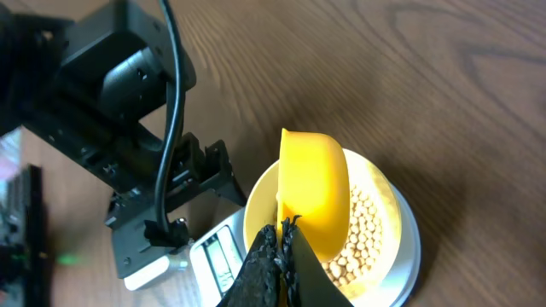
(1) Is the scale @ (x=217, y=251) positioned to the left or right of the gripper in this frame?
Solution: left
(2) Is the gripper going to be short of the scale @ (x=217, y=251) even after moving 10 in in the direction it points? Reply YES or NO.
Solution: NO
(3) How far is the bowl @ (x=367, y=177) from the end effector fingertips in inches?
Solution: 5.6 in
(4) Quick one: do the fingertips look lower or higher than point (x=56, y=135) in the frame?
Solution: lower
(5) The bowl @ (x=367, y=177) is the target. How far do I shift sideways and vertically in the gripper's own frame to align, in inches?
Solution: right 2.9 in / down 1.4 in
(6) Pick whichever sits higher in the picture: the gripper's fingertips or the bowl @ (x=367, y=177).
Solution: the bowl @ (x=367, y=177)
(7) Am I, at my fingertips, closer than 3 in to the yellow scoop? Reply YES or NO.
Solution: YES
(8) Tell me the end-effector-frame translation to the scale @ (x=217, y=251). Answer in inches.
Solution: left 2.3 in / down 6.0 in / forward 6.1 in
